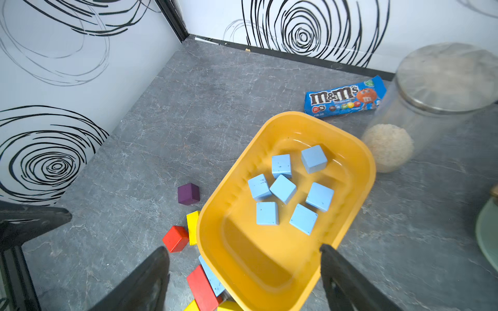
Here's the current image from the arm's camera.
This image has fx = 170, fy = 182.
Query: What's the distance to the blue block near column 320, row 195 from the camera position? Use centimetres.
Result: I'd estimate 24.9 centimetres.
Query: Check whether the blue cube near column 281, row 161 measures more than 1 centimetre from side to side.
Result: Yes
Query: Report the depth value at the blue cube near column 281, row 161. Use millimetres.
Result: About 286 millimetres.
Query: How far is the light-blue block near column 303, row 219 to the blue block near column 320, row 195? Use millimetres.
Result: I get 41 millimetres.
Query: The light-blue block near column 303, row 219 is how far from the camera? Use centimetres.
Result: It's roughly 24.4 centimetres from the lens.
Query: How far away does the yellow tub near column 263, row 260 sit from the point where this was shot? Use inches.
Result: It's about 10.5 inches away.
